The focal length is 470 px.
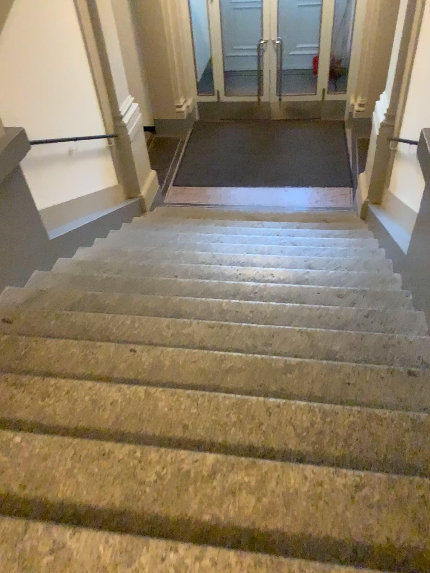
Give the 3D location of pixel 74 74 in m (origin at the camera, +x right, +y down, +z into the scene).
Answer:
(-1.26, -1.85, 4.25)

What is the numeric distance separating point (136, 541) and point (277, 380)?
39.0 inches

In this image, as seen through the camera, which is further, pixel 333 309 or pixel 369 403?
pixel 333 309

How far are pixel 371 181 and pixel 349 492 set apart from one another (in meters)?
3.93

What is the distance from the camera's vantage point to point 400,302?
9.91 feet

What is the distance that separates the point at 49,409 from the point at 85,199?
303 centimetres

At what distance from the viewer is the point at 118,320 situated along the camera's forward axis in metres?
2.69

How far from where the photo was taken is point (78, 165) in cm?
440

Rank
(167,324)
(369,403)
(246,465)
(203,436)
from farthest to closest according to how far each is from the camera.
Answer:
(167,324), (369,403), (203,436), (246,465)

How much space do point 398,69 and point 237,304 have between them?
2869 millimetres

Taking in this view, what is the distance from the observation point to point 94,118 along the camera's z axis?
477 centimetres

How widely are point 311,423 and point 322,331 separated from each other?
897mm

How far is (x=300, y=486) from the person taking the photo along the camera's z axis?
1.45 metres

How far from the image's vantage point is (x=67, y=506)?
1.46 m

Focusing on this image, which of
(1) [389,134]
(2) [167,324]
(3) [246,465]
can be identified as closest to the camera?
(3) [246,465]

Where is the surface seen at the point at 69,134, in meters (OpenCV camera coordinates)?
(-1.29, -1.31, 4.23)

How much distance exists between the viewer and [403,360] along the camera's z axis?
2.26 meters

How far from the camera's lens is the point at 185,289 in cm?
319

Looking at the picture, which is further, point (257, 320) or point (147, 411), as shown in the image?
point (257, 320)

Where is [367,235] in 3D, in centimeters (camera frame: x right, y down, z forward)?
(148, -44, 458)

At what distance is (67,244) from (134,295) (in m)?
1.31

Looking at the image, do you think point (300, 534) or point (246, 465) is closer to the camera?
point (300, 534)

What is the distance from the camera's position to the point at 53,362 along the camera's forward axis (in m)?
2.23
